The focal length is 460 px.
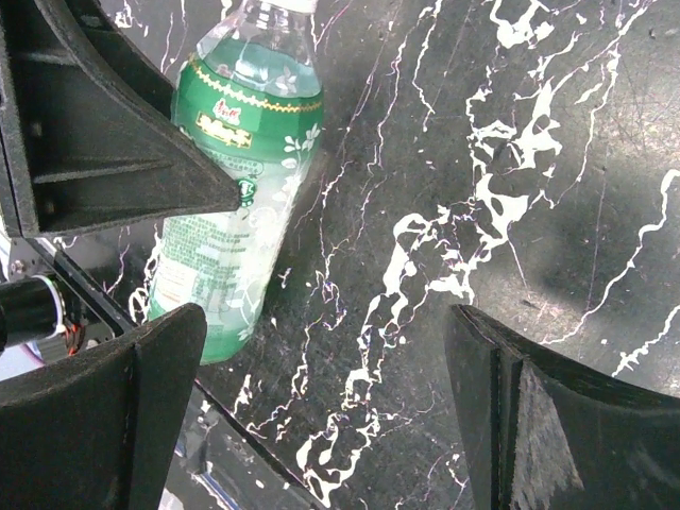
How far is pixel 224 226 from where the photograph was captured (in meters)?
0.214

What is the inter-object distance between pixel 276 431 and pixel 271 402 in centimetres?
2.3

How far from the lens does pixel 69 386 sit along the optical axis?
0.080 m

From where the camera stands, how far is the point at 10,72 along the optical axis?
136mm

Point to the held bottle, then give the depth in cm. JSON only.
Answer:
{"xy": [242, 177], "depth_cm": 19.8}

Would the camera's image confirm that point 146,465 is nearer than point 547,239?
Yes

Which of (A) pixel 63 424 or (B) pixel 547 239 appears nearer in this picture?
(A) pixel 63 424

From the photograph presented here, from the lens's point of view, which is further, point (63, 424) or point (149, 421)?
point (149, 421)

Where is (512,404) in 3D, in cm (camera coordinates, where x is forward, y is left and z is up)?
(9.2, -3.5, -3.0)

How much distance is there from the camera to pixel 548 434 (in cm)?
7.6

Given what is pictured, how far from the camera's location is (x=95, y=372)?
87mm

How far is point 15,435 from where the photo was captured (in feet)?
0.213

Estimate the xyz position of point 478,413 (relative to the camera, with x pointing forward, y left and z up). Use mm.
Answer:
(114, -35, -40)

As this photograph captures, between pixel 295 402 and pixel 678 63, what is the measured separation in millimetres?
283

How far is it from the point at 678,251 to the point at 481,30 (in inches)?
5.29

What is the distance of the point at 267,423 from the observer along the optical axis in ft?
1.118

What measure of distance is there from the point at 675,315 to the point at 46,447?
8.97 inches

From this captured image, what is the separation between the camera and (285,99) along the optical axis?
182 millimetres
